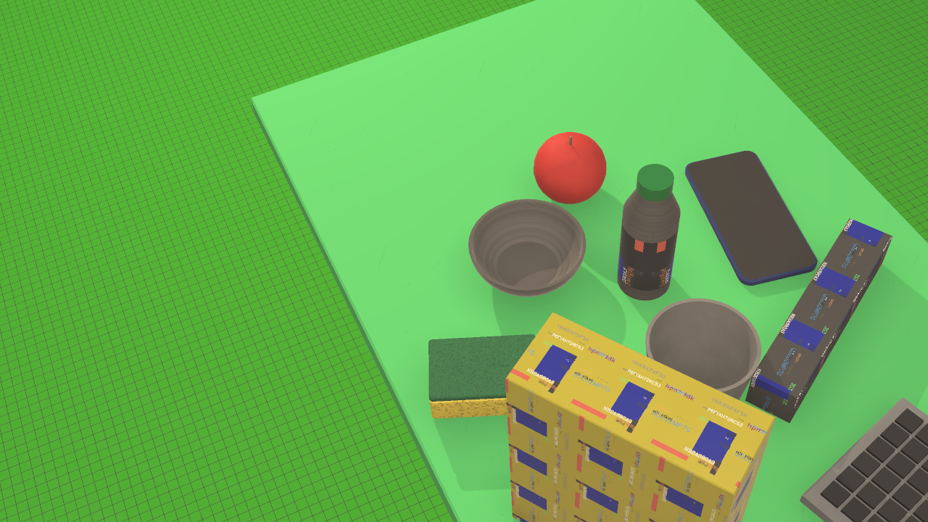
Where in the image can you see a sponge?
(472, 374)

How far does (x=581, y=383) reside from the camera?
27.74 inches

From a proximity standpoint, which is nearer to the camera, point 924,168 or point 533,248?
point 533,248

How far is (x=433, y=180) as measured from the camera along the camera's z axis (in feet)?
3.612

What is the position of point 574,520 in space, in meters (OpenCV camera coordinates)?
(0.081, 0.191, 0.807)

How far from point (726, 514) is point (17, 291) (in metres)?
1.694

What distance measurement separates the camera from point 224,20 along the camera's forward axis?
2498 millimetres

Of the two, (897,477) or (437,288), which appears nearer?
(897,477)

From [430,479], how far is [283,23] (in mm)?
1198

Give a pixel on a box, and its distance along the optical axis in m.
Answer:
[818,320], 0.922 m

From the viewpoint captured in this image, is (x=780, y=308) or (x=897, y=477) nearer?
(x=897, y=477)

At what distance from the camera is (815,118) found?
2.201 meters

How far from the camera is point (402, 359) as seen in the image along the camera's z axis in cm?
96.9

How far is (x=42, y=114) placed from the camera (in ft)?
7.669

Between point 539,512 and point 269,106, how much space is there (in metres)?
0.566

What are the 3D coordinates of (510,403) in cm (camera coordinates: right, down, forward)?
(3.1, 9.5, 73.2)

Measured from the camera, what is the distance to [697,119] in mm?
1132

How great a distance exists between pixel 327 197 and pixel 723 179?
38.9 centimetres

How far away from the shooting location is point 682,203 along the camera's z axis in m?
1.063
